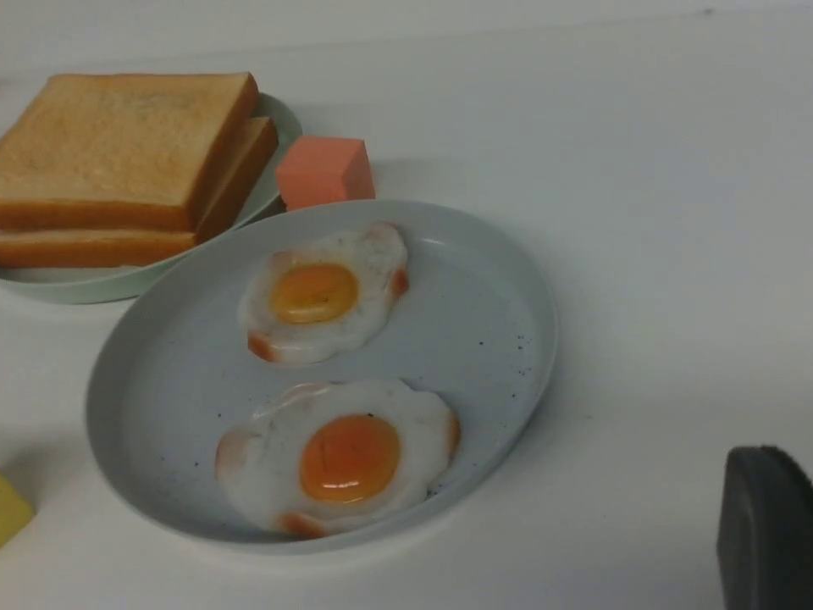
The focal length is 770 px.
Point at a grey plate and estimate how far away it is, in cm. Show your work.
Pixel: (495, 338)
Edge pixels: (87, 430), (557, 329)
Size in pixels = √((557 - 87)² + (430 - 329)²) = 481 px
Physical size ≈ 18.4 cm
Distance = focal length · physical size / size in pixels = 770 · 18.4 / 481 = 29.5 cm
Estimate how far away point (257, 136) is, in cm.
43.2
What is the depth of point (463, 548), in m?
0.26
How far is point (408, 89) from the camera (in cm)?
50.4
